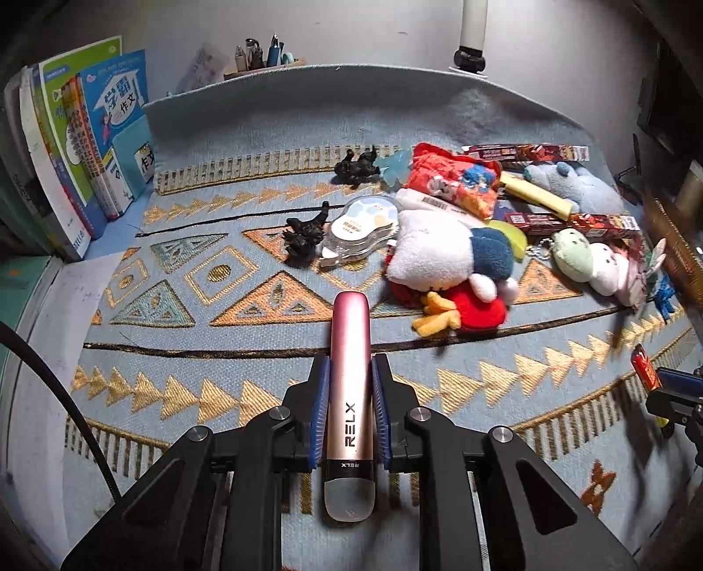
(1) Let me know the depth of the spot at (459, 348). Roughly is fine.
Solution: Roughly 15cm
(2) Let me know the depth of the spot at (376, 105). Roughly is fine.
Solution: Roughly 23cm
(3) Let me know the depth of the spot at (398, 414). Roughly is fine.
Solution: Roughly 8cm
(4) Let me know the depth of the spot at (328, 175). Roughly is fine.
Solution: Roughly 25cm
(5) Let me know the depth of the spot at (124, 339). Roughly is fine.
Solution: Roughly 15cm
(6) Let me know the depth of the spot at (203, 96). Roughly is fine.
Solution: Roughly 19cm
